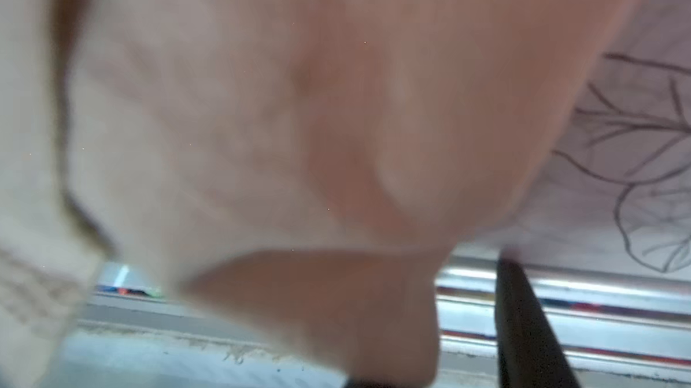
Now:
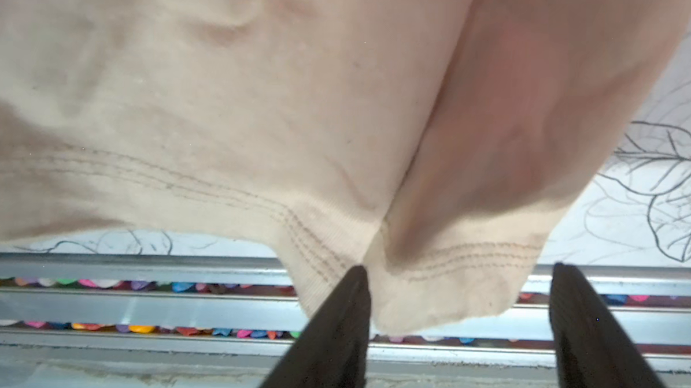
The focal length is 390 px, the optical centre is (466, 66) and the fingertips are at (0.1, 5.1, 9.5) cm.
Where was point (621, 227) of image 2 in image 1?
[569, 222]
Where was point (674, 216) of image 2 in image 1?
[661, 215]
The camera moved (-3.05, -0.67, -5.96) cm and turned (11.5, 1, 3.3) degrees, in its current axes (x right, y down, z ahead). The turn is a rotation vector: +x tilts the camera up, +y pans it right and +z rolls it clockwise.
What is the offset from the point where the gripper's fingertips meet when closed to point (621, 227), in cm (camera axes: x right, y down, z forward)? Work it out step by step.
In image 1: (569, 222)
Lens distortion: small
With the camera's turn undone = (569, 222) rotated by (-11.5, -1, -3.3) degrees = (585, 314)
Parallax in y = 314 - 227 = 87 px
Pixels from centre = 314 - 66 = 248 px
Depth = (focal length * move down - pixels from centre * move ahead) / parallax = (390 * (-0.67) - 248 * (-5.96)) / 87 = (-261.3 - (-1478.08)) / 87 = 1216.78 / 87 = 14.0 cm
Right of the camera ≈ 5.6 cm
Down from the camera ≈ 5.4 cm
Offset = (right, down, depth) - fingertips = (5.6, 5.4, 14.0) - (0.1, 5.1, 9.5) = (5.5, 0.3, 4.5) cm
Would closing now pinch that exact spot? no
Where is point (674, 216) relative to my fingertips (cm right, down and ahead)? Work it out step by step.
In image 1: (661, 215)
Lens distortion: small
With the camera's turn undone = (661, 215) rotated by (-11.5, -1, -3.3) degrees = (683, 299)
Parallax in y = 299 - 216 = 83 px
Pixels from centre = 299 - 66 = 233 px
Depth = (focal length * move down - pixels from centre * move ahead) / parallax = (390 * (-0.67) - 233 * (-5.96)) / 83 = (-261.3 - (-1388.68)) / 83 = 1127.38 / 83 = 13.6 cm
Right of the camera ≈ 7.3 cm
Down from the camera ≈ 4.9 cm
Offset = (right, down, depth) - fingertips = (7.3, 4.9, 13.6) - (0.1, 5.1, 9.5) = (7.2, -0.2, 4.1) cm
Would closing now pinch that exact spot? no
